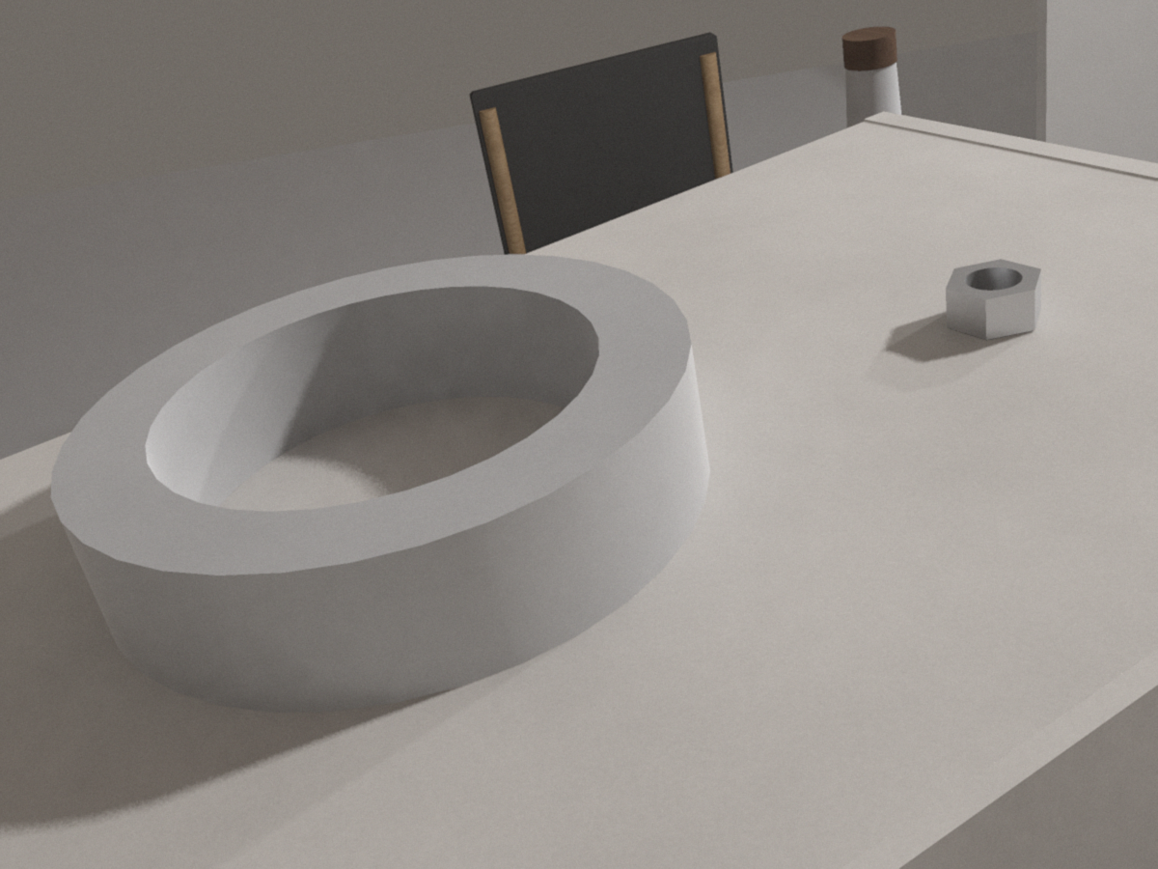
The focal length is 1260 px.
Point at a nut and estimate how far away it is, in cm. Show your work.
Position in the image: (994, 299)
Opposite edges: (946, 299), (1040, 299)
Span in the image = 1040 - 946 = 94 px
Actual span ≈ 1.7 cm
Distance = focal length · actual span / span in the image = 1260 · 1.7 / 94 = 22.8 cm
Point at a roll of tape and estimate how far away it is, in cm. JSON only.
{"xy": [406, 555], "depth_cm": 16.4}
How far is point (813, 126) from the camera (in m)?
4.328
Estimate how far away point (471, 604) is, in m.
0.170
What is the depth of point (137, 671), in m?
0.191
